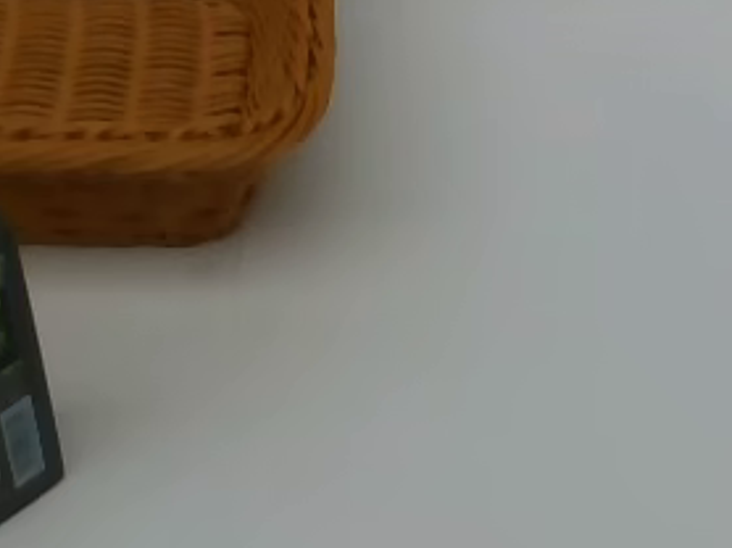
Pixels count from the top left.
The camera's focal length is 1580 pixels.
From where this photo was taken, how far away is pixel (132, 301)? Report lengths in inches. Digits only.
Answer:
21.1
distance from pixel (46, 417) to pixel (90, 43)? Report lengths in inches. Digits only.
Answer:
9.1
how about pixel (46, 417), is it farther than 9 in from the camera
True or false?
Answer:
True
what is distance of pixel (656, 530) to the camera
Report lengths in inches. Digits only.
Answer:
18.3
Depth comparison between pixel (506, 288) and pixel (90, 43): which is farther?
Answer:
pixel (90, 43)
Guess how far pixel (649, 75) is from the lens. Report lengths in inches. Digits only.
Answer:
25.0
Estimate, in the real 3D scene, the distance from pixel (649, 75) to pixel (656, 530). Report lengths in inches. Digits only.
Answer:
9.0
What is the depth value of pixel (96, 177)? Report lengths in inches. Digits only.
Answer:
20.2
